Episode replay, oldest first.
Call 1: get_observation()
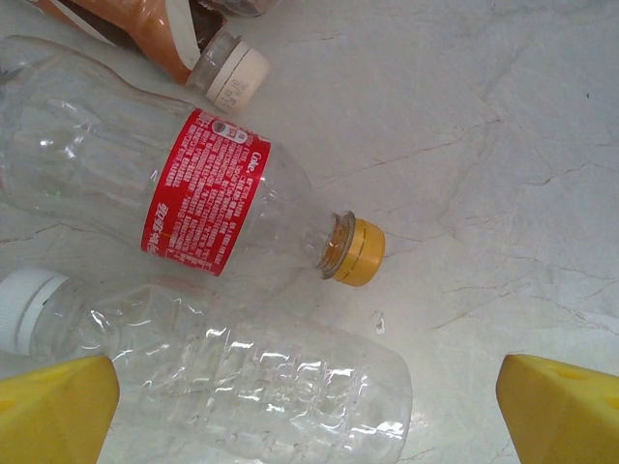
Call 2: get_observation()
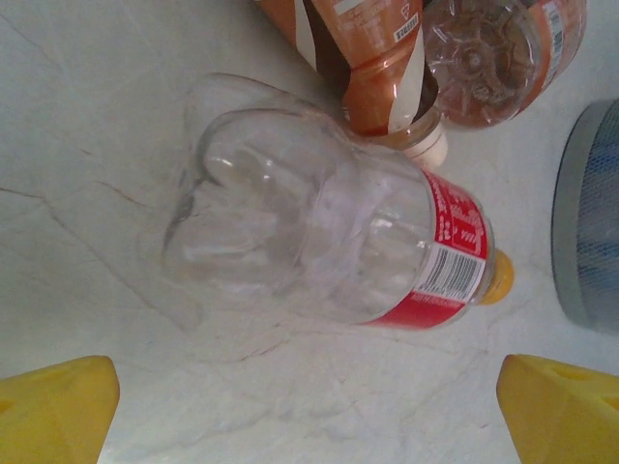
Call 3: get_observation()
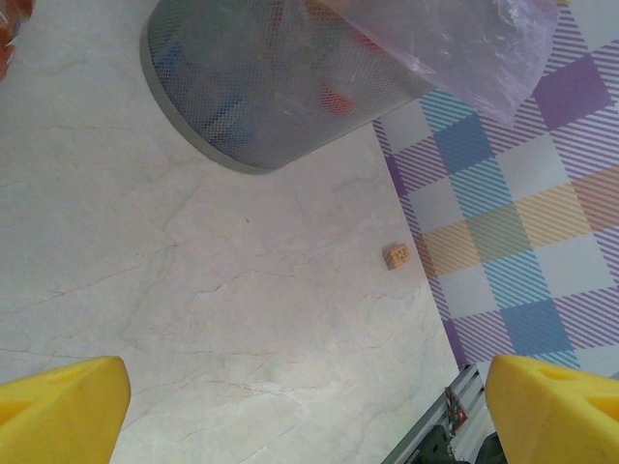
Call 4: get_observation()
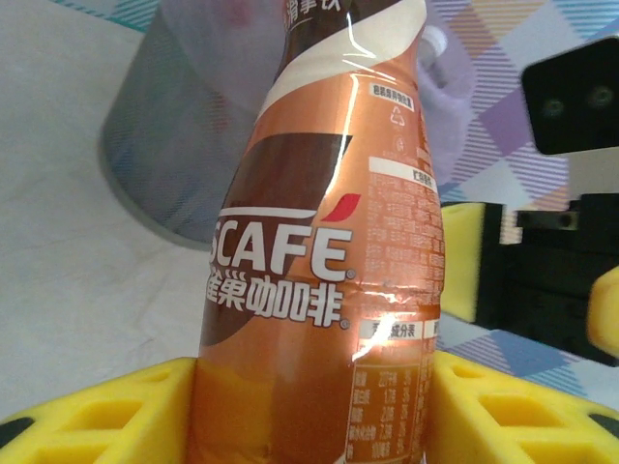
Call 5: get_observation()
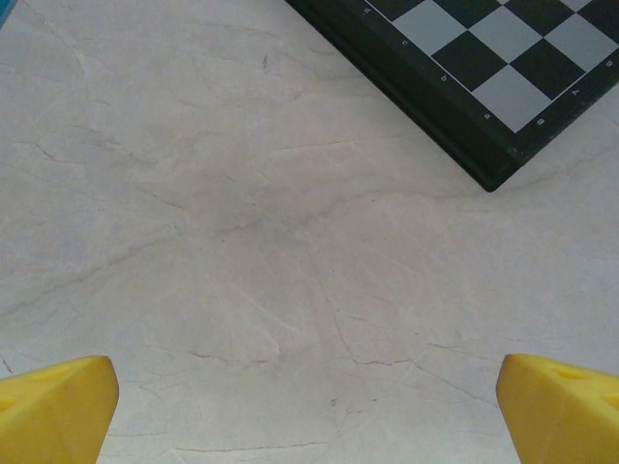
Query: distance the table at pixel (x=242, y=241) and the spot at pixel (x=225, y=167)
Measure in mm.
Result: 59
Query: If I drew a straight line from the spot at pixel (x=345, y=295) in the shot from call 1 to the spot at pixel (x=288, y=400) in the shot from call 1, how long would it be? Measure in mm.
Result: 77
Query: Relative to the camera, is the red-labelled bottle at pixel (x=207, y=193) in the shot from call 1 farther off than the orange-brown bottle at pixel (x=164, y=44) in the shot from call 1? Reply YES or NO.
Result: NO.
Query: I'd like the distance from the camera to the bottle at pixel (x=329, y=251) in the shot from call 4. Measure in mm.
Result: 68
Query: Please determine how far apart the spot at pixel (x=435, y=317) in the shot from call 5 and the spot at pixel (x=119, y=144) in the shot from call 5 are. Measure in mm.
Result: 257
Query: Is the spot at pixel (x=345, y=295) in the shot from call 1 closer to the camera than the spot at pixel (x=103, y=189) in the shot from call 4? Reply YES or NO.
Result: YES.
